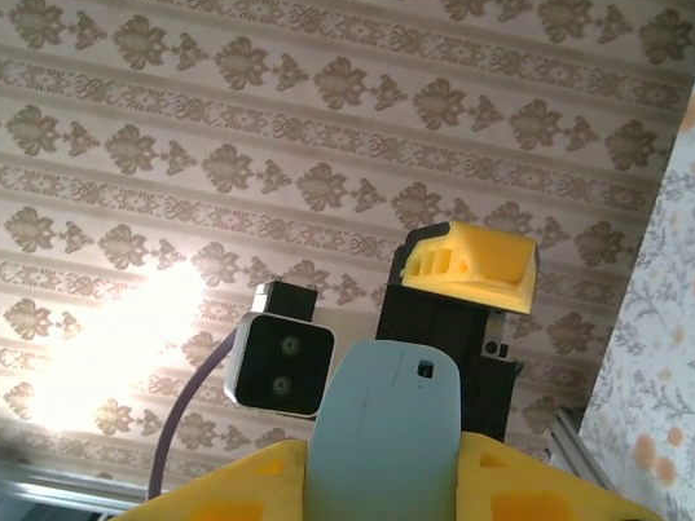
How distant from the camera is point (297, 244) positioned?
2.433 feet

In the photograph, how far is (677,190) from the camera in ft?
1.91

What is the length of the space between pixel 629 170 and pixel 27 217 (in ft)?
2.84

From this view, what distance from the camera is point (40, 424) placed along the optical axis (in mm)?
835

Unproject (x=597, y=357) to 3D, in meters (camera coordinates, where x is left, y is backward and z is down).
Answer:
(-0.383, -0.751, 0.149)

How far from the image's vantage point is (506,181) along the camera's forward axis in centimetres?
70.3

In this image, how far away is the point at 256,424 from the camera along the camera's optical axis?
0.82 meters

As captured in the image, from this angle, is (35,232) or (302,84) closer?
(302,84)

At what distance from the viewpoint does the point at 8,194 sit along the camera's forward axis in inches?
29.40

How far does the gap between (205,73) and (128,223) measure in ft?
0.79

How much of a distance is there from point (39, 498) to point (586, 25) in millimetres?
1088

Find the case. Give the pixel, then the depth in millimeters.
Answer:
[386,454], 79 millimeters

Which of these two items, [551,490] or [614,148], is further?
[614,148]

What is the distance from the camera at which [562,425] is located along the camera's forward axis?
29.36 inches

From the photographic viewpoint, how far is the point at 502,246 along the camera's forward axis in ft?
0.59

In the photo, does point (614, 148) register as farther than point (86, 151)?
No

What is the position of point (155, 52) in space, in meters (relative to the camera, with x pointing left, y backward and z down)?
(0.256, -0.691, -0.279)

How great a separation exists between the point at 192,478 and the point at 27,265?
0.42 m
